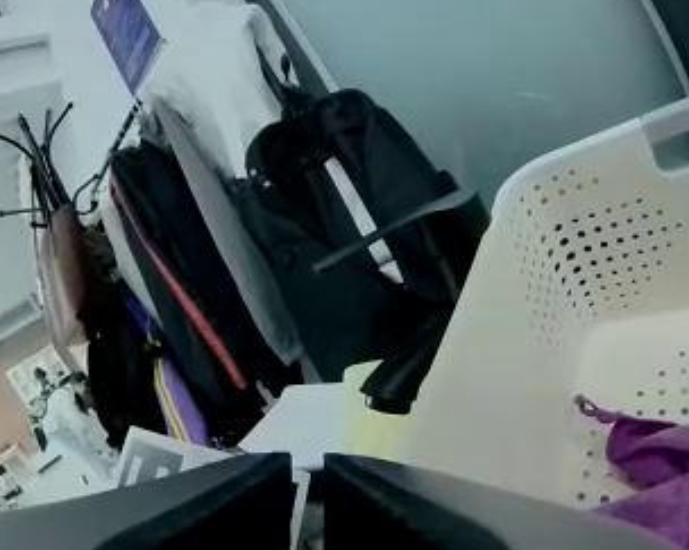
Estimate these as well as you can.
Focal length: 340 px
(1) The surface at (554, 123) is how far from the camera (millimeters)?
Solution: It's 800 millimeters away.
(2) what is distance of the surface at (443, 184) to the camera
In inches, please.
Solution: I'd estimate 19.4 inches.
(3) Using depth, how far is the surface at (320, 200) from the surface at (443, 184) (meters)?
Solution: 0.198 meters or so.
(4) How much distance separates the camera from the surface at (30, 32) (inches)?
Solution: 45.0 inches or so.
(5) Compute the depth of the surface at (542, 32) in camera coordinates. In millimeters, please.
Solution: Approximately 708 millimeters.
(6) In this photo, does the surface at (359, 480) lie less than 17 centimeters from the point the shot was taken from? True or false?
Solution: true
